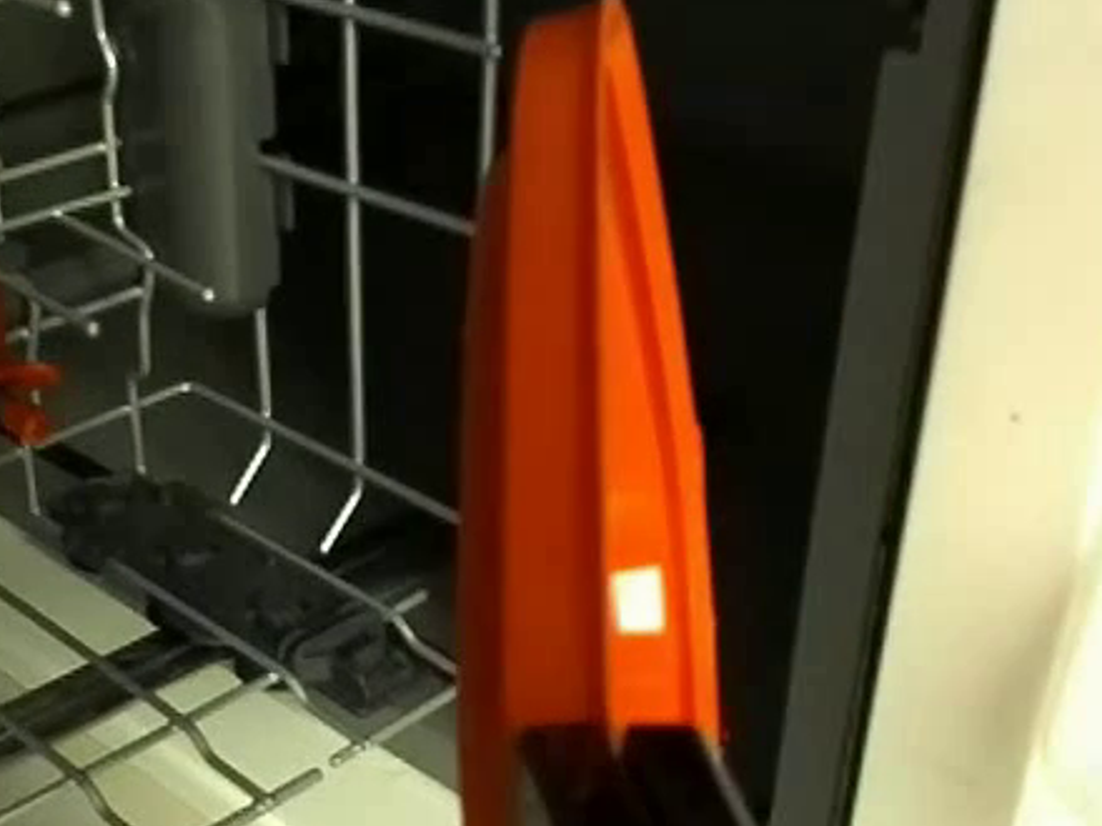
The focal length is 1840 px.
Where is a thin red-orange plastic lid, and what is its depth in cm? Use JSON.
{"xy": [592, 639], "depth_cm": 17.3}
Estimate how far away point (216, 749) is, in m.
0.590
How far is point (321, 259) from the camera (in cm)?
62.5
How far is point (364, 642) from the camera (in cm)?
61.1
